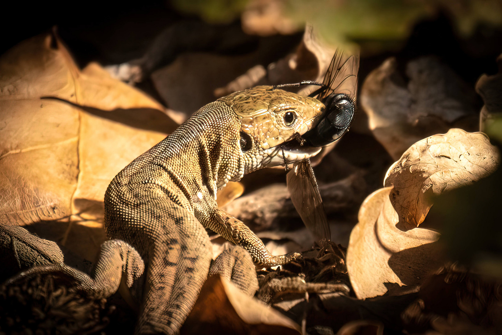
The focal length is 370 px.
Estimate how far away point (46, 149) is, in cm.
7.9
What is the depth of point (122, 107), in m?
0.10
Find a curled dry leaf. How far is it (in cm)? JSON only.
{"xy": [416, 103], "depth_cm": 8.9}
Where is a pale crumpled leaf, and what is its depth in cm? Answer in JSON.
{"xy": [438, 171], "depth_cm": 5.8}
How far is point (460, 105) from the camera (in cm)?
8.6
